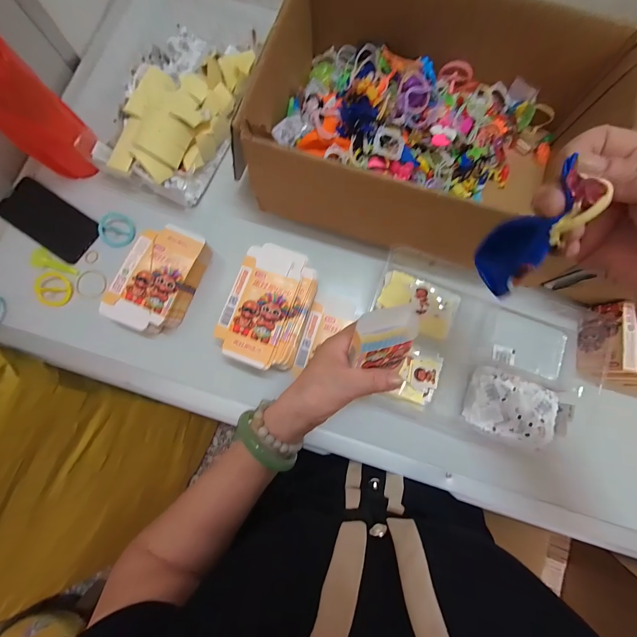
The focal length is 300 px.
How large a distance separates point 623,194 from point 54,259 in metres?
0.638

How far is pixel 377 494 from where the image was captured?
35.9cm

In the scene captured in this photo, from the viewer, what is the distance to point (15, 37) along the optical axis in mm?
449

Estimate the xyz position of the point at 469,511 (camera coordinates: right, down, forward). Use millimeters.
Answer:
(249, 320, 491)

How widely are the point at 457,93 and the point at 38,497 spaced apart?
3.167 feet

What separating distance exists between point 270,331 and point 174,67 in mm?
486

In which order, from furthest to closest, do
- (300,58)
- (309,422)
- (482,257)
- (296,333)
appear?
(300,58) > (296,333) > (309,422) > (482,257)

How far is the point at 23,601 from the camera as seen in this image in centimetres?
56.7

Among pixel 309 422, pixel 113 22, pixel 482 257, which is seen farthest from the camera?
pixel 113 22

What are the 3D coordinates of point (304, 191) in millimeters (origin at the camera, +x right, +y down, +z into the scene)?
(-17, -160, 373)

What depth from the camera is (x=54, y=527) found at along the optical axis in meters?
0.565

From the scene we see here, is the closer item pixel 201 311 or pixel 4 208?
pixel 4 208

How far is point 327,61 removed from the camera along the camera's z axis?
46.7 cm

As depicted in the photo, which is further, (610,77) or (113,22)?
(113,22)

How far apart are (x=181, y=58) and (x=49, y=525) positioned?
87.2 cm

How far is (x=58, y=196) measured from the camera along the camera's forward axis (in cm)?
47.0

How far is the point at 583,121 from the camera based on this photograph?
0.423 metres

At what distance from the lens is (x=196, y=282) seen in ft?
1.428

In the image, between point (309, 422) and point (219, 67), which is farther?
point (219, 67)

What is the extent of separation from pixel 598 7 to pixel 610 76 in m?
0.320

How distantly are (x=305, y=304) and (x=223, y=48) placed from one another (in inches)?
18.35

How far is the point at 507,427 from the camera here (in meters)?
0.404

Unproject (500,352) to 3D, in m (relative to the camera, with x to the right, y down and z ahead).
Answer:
(0.269, 0.051, 0.438)
